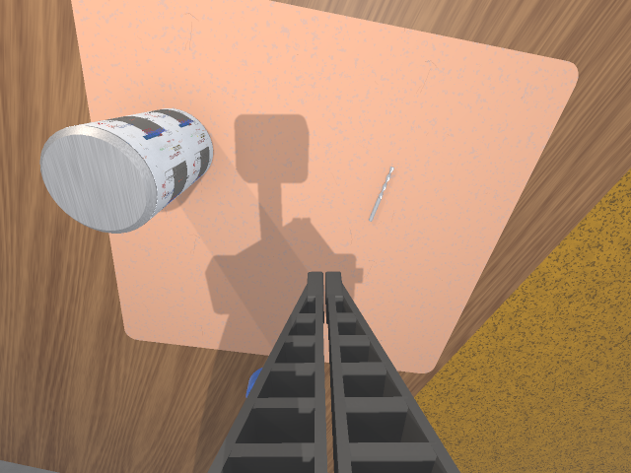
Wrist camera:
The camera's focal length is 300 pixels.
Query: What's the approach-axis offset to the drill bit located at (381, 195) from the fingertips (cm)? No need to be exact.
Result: That'd be 18cm.
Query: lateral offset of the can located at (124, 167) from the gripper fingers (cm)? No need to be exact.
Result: Around 11cm left.
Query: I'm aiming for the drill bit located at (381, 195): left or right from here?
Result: Right, judging by the image.
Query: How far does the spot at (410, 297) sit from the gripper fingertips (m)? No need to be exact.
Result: 0.26m from the fingertips.
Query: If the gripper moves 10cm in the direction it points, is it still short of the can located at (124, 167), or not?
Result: nope
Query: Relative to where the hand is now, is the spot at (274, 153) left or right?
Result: From what I can see, left.
